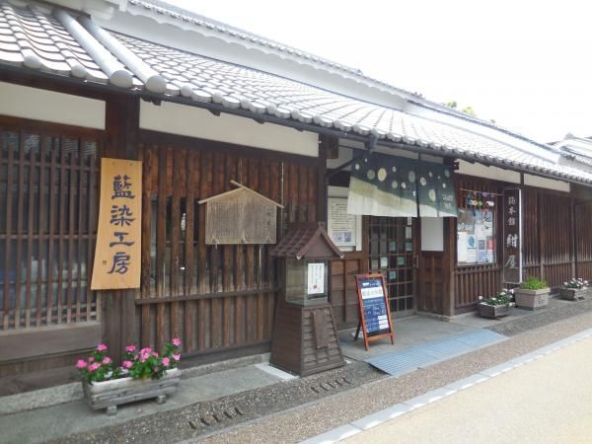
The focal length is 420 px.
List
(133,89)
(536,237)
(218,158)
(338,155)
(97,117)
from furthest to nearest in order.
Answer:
1. (536,237)
2. (338,155)
3. (218,158)
4. (97,117)
5. (133,89)

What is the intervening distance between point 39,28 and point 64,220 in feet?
7.89

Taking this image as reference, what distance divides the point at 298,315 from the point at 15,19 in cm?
523

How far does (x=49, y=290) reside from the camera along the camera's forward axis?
4.64 m

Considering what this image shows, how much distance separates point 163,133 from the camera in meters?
5.48

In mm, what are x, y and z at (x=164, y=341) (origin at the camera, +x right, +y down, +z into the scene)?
(-1737, 1581, 5512)

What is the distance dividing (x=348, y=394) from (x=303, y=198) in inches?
121

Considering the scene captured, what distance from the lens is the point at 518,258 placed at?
1091 cm

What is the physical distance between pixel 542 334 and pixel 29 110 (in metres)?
9.74

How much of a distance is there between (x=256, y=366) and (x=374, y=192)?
3.56m

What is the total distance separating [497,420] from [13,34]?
6631 millimetres

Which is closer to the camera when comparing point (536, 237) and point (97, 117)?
point (97, 117)

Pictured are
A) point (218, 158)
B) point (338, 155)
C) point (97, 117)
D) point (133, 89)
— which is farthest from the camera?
point (338, 155)

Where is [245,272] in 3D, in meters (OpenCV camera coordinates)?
(-0.77, 0.77, 6.30)

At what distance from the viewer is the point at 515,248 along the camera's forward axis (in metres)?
10.9

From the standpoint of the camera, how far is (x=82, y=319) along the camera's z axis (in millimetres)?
4883

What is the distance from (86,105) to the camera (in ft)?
16.1

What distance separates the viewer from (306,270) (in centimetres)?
616

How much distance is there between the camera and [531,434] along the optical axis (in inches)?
171

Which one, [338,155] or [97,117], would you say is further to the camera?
[338,155]

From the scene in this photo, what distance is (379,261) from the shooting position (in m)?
9.45

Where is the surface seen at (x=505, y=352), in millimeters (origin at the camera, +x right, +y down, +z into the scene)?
(3741, 2333, 7457)

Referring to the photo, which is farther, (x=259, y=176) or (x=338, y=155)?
(x=338, y=155)
